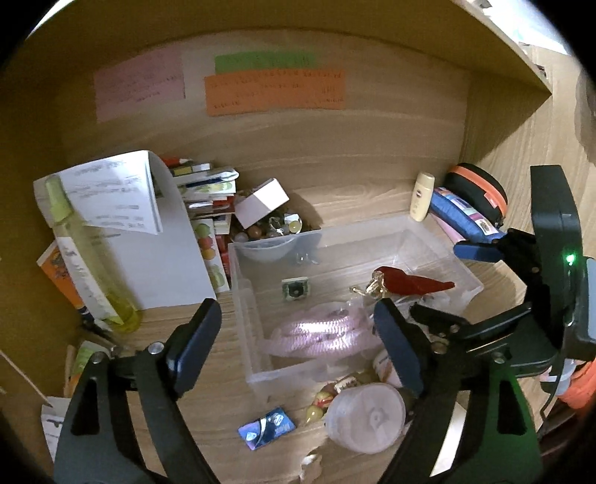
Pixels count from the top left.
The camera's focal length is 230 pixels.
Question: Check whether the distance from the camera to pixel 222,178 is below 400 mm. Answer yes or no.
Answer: Yes

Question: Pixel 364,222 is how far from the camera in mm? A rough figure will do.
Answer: Around 293 mm.

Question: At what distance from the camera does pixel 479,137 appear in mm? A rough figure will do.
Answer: Close to 338 mm.

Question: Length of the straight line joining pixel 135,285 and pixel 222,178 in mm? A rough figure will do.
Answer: 181 mm

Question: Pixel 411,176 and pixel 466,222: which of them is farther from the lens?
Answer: Pixel 411,176 lies farther out.

